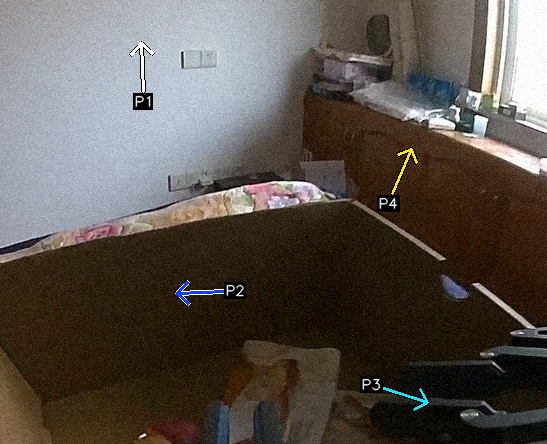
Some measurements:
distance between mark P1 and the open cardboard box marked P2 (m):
1.663
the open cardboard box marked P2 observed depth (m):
0.288
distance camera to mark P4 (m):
1.624
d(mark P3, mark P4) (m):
1.601
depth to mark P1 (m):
1.628
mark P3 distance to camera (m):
0.154
